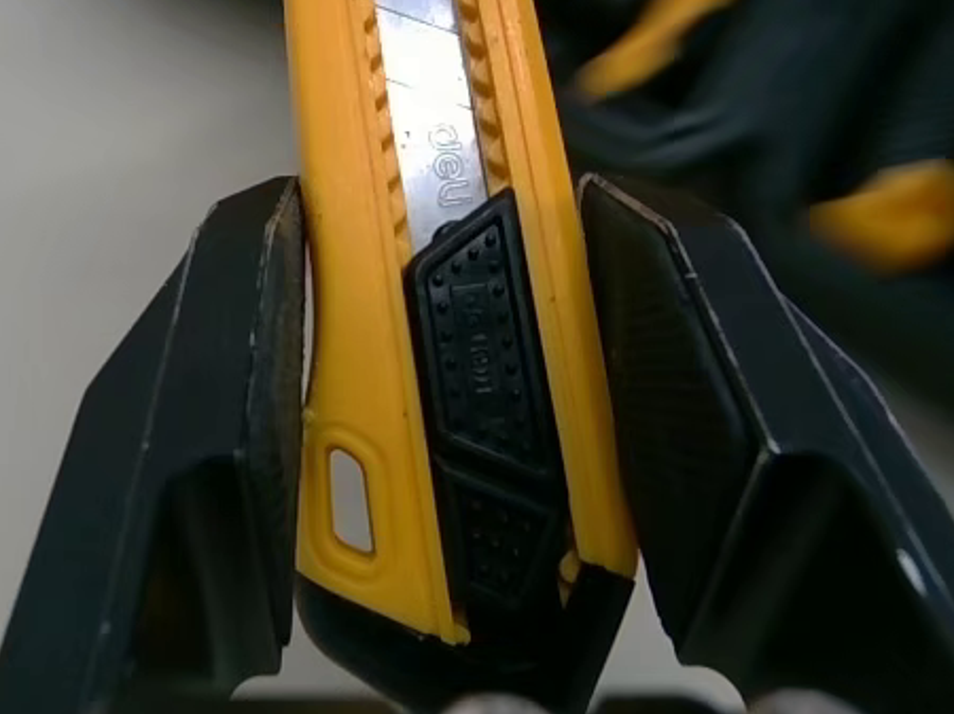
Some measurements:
> How wide do my fingers need to spread to hold the black ribbed slider?
0.013 metres
> Report the depth value at the black ribbed slider.
0.091 metres
